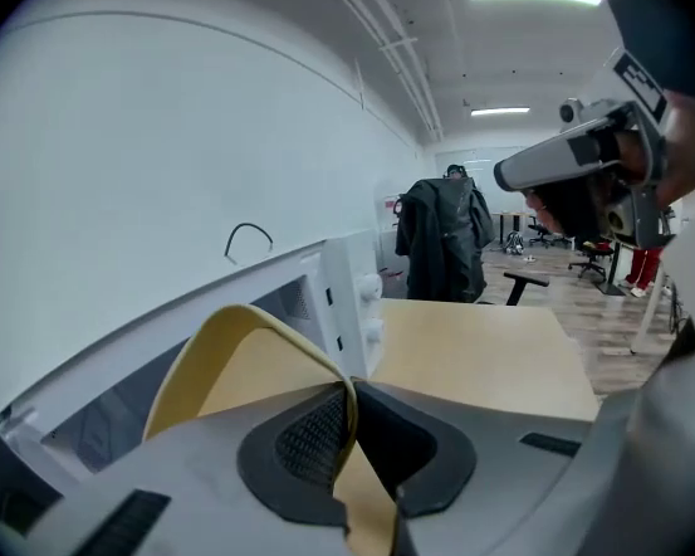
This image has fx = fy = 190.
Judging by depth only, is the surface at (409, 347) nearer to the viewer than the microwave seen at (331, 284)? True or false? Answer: false
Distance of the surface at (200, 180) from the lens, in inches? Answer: 20.6 in
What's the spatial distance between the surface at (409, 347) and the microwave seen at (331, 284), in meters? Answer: 0.229 m
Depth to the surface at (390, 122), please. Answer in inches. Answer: 84.3 in
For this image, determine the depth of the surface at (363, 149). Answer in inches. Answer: 60.1 in
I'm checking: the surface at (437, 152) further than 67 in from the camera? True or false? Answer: true
